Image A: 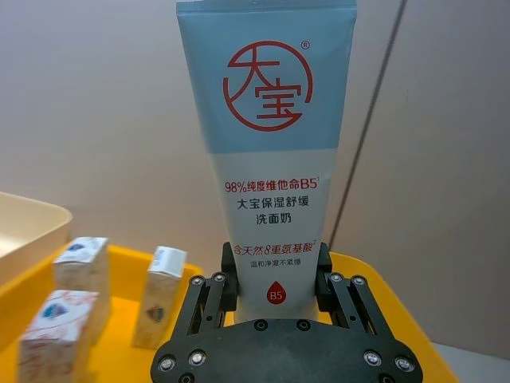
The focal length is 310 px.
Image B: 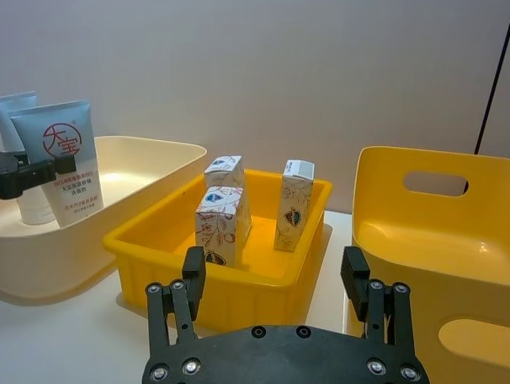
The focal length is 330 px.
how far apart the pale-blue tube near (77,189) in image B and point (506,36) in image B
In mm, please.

Between the pale-blue tube near (77,189) in image B and point (506,36) in image B, the distance is 533 mm.

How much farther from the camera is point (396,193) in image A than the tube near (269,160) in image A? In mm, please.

The depth of point (396,193) in image A minus the depth of the tube near (269,160) in image A comes out to 328 mm.

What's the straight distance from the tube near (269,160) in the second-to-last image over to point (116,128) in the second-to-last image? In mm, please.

A straight line from the tube near (269,160) in the second-to-last image to point (116,128) in the second-to-last image would be 397 mm long.

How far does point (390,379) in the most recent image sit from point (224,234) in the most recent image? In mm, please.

The distance of point (224,234) in the most recent image from point (390,379) in the most recent image is about 199 mm.

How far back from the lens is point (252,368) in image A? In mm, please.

The distance between the lens and point (252,368) in image A is 104 mm.

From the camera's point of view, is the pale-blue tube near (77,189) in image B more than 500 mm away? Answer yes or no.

no

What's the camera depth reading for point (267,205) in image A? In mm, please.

The distance from the camera to point (267,205) in image A comes out to 136 mm.

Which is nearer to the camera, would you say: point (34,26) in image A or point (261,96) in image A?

Between point (261,96) in image A and point (34,26) in image A, the nearer to the camera turns out to be point (261,96) in image A.

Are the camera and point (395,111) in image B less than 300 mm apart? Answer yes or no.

no

